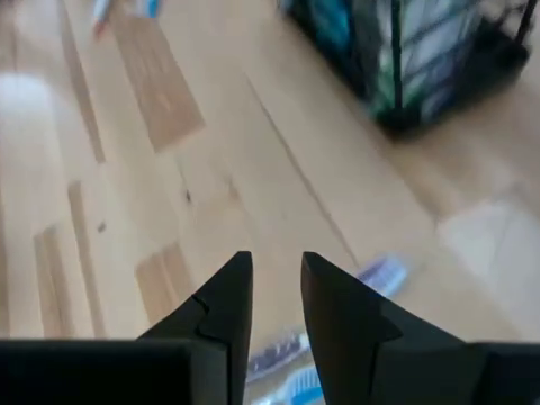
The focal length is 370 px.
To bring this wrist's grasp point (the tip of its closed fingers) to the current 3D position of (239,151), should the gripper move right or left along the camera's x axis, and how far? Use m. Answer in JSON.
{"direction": "left", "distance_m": 0.024}

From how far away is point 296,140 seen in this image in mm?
238

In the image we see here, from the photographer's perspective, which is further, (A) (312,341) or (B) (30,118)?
(B) (30,118)

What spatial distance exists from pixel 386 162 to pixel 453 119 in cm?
4.3

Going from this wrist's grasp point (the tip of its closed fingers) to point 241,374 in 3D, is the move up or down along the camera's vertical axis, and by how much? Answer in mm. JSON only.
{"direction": "down", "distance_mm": 18}

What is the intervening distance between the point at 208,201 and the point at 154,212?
43 mm

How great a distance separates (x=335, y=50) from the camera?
9.28 inches

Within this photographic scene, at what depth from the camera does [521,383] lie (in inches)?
1.45

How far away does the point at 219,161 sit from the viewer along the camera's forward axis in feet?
0.829

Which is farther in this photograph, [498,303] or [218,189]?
[218,189]

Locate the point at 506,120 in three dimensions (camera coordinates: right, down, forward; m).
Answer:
(0.124, -0.043, 0.201)

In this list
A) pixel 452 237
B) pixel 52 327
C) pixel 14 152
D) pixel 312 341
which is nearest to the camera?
pixel 312 341

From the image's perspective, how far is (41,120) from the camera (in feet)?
1.119

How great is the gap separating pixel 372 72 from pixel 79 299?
0.794ft

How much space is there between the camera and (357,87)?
0.743ft

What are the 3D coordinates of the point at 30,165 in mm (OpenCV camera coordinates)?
(-223, -34, 322)

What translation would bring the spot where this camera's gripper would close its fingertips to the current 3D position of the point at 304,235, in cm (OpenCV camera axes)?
(1.8, 0.1, 10.5)

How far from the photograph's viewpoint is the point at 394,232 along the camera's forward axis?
0.199 meters

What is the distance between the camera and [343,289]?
0.079 metres

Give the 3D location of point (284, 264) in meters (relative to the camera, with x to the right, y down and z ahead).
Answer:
(0.008, 0.036, 0.212)

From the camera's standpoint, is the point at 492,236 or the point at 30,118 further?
the point at 30,118

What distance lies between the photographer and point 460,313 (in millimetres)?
177

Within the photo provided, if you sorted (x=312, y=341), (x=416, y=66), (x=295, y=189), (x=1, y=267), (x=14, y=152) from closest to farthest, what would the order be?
(x=312, y=341), (x=416, y=66), (x=295, y=189), (x=1, y=267), (x=14, y=152)

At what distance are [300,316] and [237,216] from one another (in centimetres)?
7.3

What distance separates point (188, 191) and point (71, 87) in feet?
0.642

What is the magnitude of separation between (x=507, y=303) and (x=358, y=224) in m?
0.076

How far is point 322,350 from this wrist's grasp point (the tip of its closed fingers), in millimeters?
31
